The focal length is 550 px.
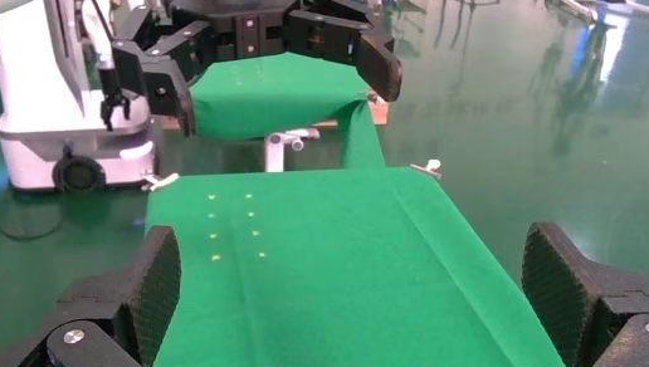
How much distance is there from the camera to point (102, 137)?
1771 mm

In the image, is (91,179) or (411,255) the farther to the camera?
(91,179)

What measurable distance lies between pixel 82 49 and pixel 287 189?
3.670 feet

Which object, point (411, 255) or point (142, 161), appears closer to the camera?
point (411, 255)

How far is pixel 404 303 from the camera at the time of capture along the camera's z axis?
788mm

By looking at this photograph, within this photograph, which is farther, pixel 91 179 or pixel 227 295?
pixel 91 179

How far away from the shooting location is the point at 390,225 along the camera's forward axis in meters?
0.96

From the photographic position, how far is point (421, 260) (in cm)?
87.4

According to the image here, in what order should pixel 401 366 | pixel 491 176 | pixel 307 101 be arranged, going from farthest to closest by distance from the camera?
pixel 491 176
pixel 307 101
pixel 401 366

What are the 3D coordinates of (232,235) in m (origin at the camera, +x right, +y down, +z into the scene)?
(-0.152, 0.086, 0.900)

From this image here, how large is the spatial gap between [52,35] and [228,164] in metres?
0.74

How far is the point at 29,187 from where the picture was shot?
179.1 cm

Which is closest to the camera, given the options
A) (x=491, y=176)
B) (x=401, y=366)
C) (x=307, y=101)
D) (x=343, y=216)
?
(x=401, y=366)

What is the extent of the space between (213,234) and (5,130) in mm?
1137

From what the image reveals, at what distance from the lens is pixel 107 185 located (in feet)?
6.05

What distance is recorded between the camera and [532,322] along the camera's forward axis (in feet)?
2.50

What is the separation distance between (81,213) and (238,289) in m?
1.14

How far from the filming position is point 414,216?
982mm

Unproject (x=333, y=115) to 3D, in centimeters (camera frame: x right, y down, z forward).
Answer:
(2.3, -17.2, 140.2)

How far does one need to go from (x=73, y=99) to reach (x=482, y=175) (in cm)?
148.1

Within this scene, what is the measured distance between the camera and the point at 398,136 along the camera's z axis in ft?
7.97

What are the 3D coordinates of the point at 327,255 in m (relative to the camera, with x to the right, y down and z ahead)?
(0.005, 0.116, 0.873)

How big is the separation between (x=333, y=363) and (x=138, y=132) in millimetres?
1365
